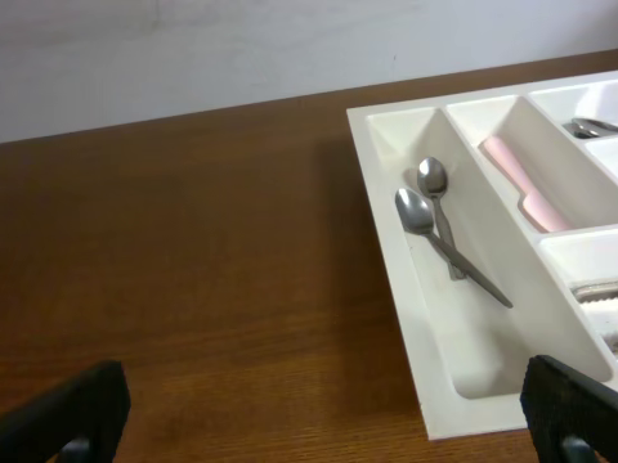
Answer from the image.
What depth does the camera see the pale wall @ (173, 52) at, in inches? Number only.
22.0
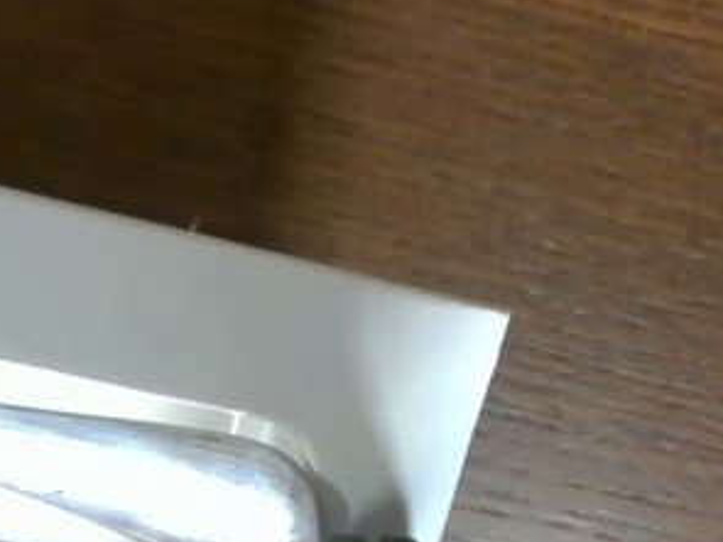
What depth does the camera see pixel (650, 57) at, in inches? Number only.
5.2
